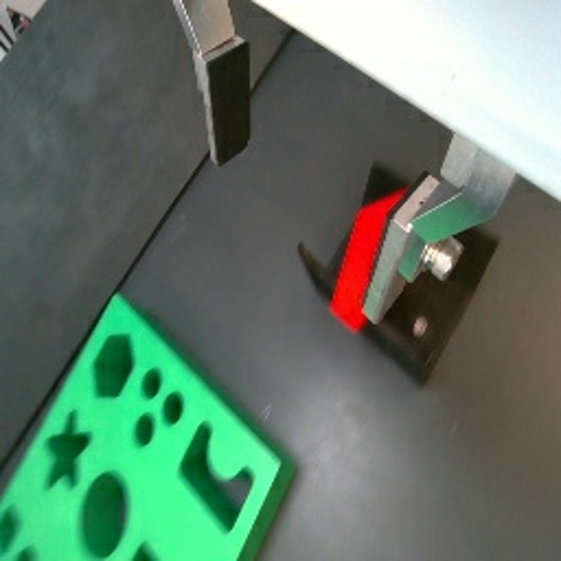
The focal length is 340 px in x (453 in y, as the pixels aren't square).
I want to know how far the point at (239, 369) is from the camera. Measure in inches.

13.9 inches.

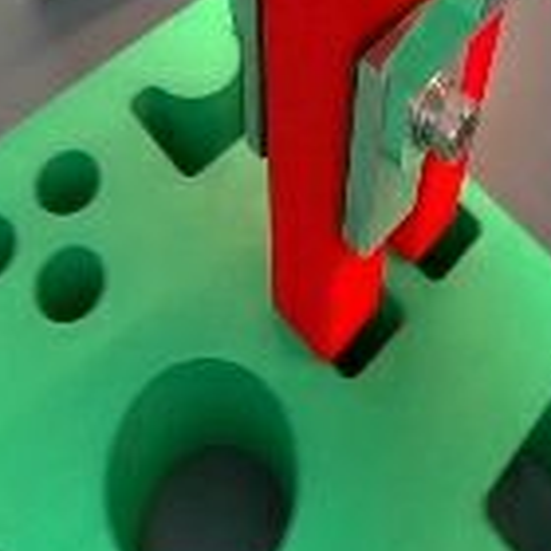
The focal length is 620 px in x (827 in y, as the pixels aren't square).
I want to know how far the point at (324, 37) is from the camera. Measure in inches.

4.7 inches.

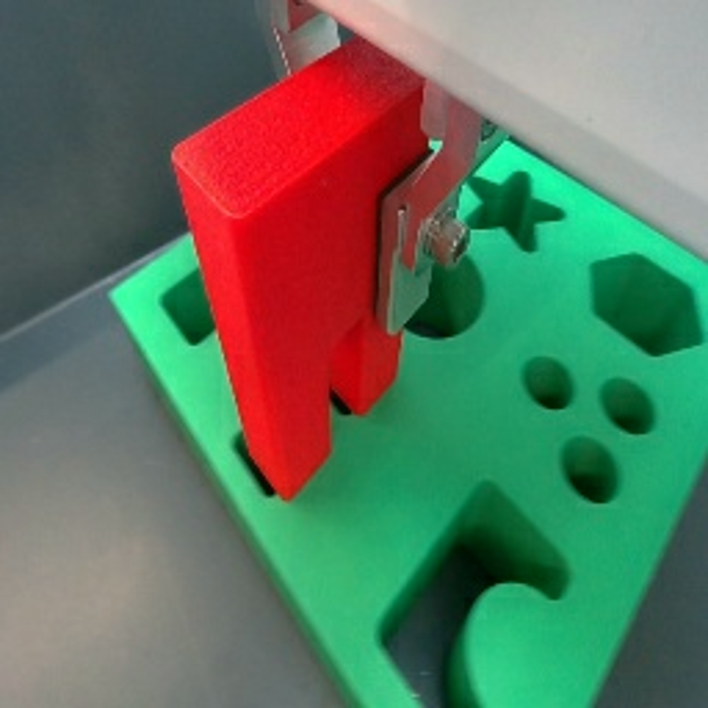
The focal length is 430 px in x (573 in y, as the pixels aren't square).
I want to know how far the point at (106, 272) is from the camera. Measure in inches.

11.3 inches.

